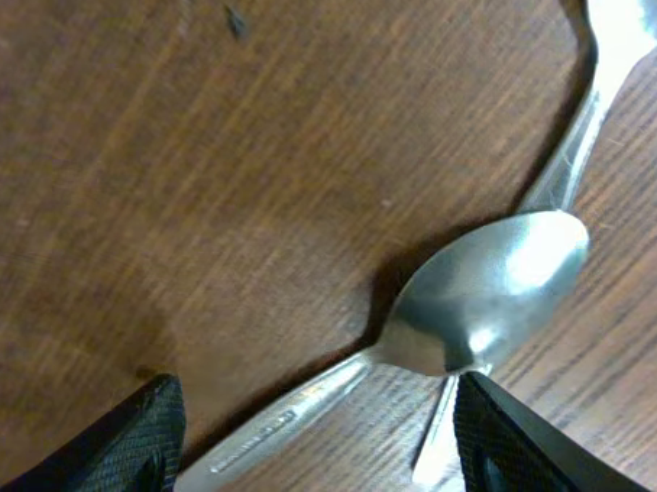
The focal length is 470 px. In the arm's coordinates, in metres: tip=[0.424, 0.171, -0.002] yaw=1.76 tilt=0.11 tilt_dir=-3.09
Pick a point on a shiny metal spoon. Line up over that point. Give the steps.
Shiny metal spoon: pixel (644, 5)
Where the gripper would land: (317, 375)
Offset right in the picture ≈ 0.056 m
Offset up in the picture ≈ 0.074 m
Picture right, in the arm's axes = (cos(yaw), sin(yaw)) = (cos(1.76), sin(1.76)) = (-0.188, 0.982)
Picture up, in the arm's axes = (-sin(yaw), cos(yaw)) = (-0.982, -0.188)
Move = offset right × picture right + offset up × picture up = 0.056 × (-0.188, 0.982) + 0.074 × (-0.982, -0.188) = (-0.083, 0.041) m
New position = tip + move = (0.424, 0.171) + (-0.083, 0.041) = (0.341, 0.212) m
Length of the move = √((-0.083)² + 0.041²) = 0.093 m
Lined up to begin with (within 0.02 m)? 0.093 ≥ 0.02, so no
